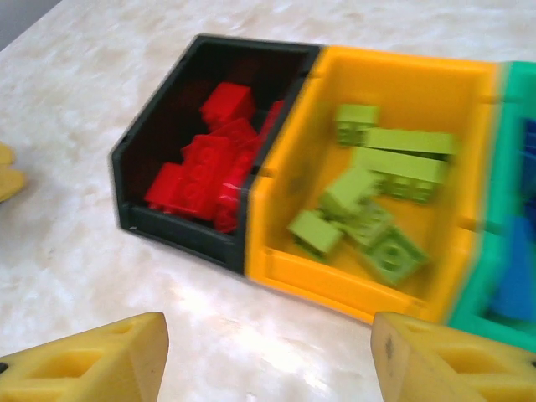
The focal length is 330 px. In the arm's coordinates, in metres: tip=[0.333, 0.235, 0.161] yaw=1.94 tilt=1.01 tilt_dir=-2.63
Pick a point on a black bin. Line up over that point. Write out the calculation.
Black bin: pixel (274, 69)
Spot straight below the gripper: (317, 370)
Gap right in the picture: about -0.013 m
Gap up in the picture: about 0.227 m
Picture right, in the arm's axes = (cos(yaw), sin(yaw)) = (cos(1.94), sin(1.94)) = (-0.361, 0.933)
Picture up, in the arm's axes = (-sin(yaw), cos(yaw)) = (-0.933, -0.361)
Move = gap right * picture right + gap up * picture up = -0.013 * (-0.361, 0.933) + 0.227 * (-0.933, -0.361) = (-0.207, -0.094) m
New position = tip + move = (0.333, 0.235) + (-0.207, -0.094) = (0.126, 0.141) m
Length of the move = sqrt((-0.207)^2 + (-0.094)^2) = 0.227 m
Already lined up (within 0.02 m)? 0.227 >= 0.02, so no
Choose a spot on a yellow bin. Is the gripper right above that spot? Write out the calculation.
Yellow bin: pixel (429, 94)
Spot straight below the gripper: (317, 370)
Gap right in the picture: about 0.100 m
Gap up in the picture: about 0.172 m
Picture right, in the arm's axes = (cos(yaw), sin(yaw)) = (cos(1.94), sin(1.94)) = (-0.361, 0.933)
Picture up, in the arm's axes = (-sin(yaw), cos(yaw)) = (-0.933, -0.361)
Move = gap right * picture right + gap up * picture up = 0.100 * (-0.361, 0.933) + 0.172 * (-0.933, -0.361) = (-0.197, 0.031) m
New position = tip + move = (0.333, 0.235) + (-0.197, 0.031) = (0.136, 0.266) m
Length of the move = sqrt((-0.197)^2 + 0.031^2) = 0.199 m
Lined up (within 0.02 m)? 0.199 >= 0.02, so no
